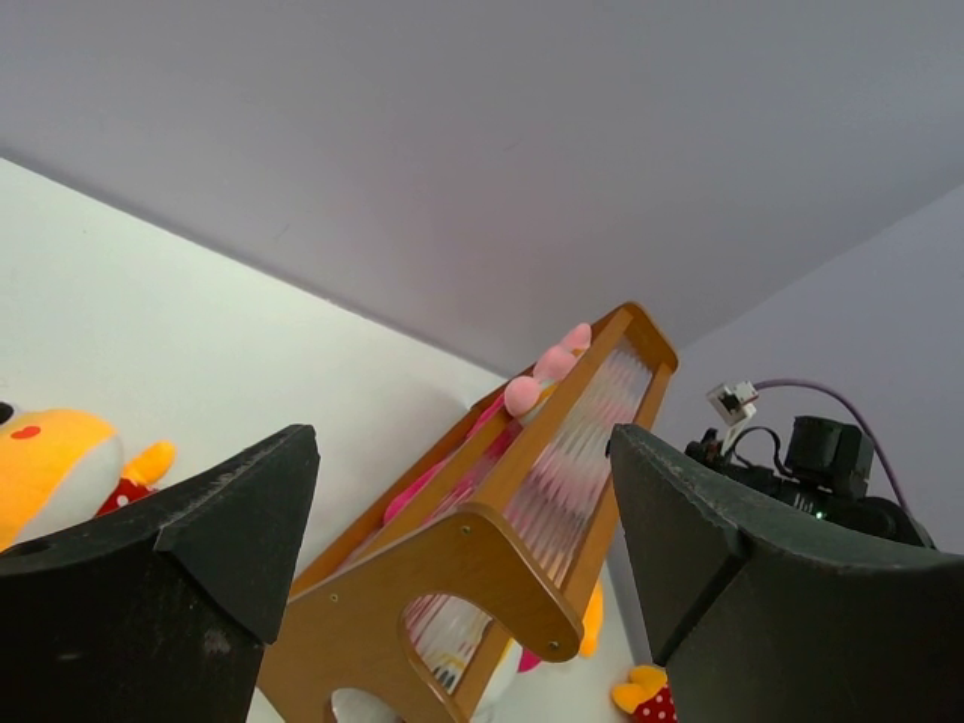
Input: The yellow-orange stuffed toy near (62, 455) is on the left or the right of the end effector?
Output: Left
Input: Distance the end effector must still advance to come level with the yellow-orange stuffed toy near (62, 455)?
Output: 12.1 cm
